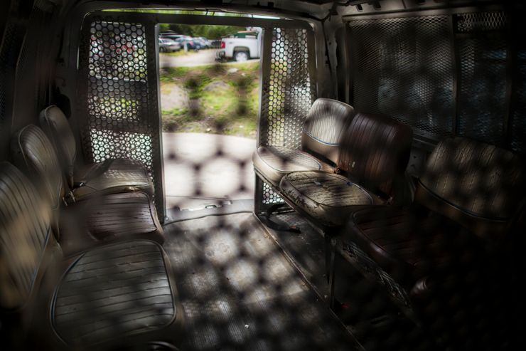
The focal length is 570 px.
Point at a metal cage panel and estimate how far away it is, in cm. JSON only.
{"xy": [121, 95], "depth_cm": 304.8}
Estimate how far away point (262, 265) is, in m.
2.923
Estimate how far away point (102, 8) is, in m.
2.836
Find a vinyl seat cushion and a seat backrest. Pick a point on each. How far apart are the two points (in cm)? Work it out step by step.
Vinyl seat cushion: pixel (409, 241), depth ≈ 217.3 cm
Seat backrest: pixel (40, 166), depth ≈ 218.6 cm
Gap in the image plane ≈ 144.4 cm
Depth gap = 218.6 - 217.3 = 1.3 cm
Straight-line distance = sqrt(gap in the image plane^2 + depth gap^2) = sqrt(144.4^2 + 1.3^2) = 144.4 cm
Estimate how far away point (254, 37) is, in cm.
324.5
